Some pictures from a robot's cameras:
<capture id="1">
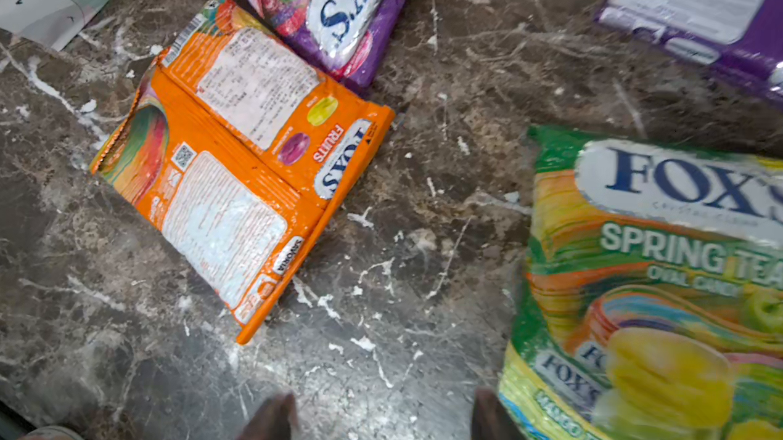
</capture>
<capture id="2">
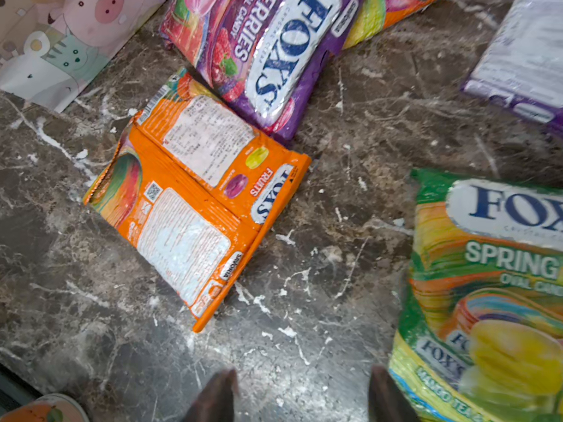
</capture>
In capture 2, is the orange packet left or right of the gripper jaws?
left
